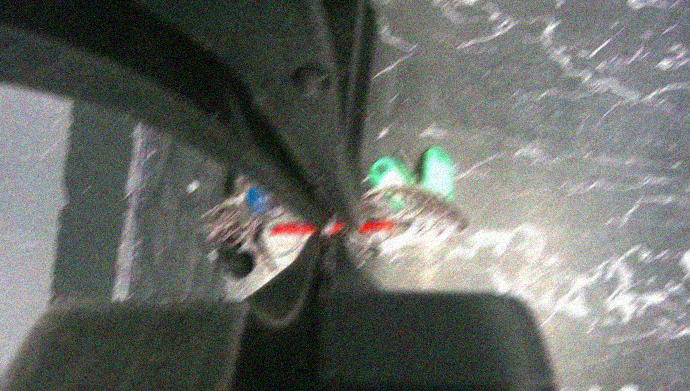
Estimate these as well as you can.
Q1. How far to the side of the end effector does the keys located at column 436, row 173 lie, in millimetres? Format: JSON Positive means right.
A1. {"right_mm": 68}

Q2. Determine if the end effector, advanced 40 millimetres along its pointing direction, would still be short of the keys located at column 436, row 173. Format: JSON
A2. {"value": true}

